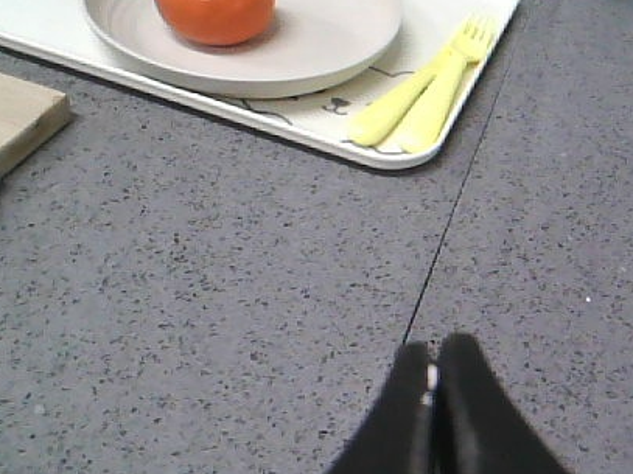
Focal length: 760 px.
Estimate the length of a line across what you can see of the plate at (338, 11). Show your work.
Physical size ≈ 19.5 cm
Edges: (86, 13), (400, 13)
Size in the image = 400 - 86 = 314 px
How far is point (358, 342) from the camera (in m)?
0.329
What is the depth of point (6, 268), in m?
0.334
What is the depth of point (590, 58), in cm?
55.7
